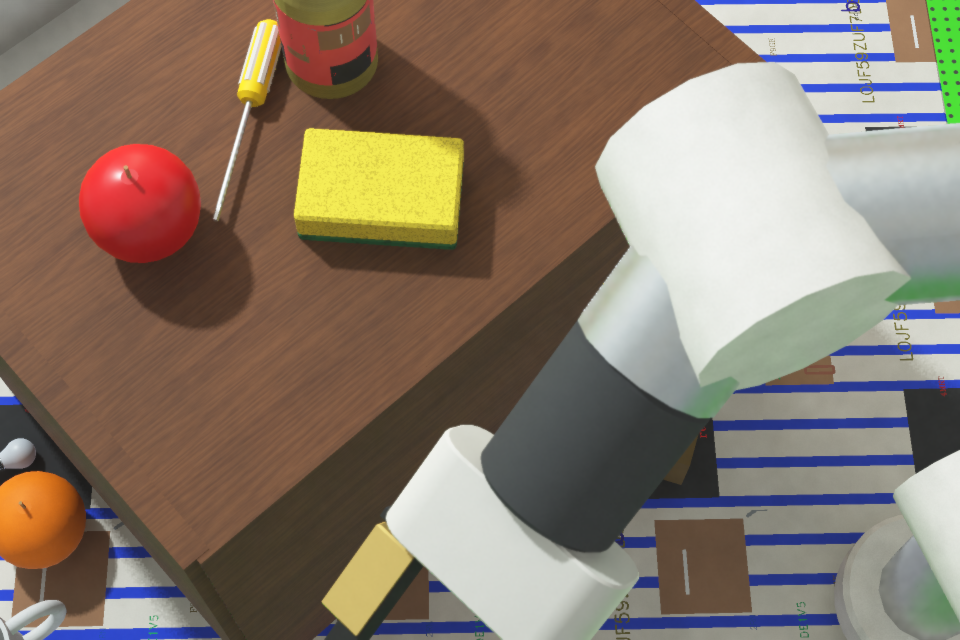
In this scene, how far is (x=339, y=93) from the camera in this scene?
0.91 metres

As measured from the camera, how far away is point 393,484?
0.95 metres

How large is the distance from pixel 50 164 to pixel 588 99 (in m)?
0.32

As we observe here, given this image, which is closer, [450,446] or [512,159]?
[450,446]

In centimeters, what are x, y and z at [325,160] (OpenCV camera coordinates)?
(-8.8, -9.1, 86.0)

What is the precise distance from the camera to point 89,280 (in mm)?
858

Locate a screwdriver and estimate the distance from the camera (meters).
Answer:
[253, 87], 0.891 meters

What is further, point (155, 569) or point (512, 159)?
point (155, 569)

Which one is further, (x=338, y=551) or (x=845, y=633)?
(x=845, y=633)

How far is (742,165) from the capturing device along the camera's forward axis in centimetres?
56.9

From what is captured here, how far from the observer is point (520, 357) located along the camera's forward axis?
0.95m

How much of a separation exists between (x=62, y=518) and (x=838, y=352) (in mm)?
602

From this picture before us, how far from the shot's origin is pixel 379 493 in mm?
943

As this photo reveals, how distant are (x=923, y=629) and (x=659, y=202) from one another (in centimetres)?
57.8

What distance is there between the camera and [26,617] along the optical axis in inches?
40.53

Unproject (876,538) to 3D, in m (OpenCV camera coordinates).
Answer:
(0.287, 0.158, 1.095)

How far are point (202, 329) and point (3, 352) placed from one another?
0.11 meters

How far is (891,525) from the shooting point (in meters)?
1.10
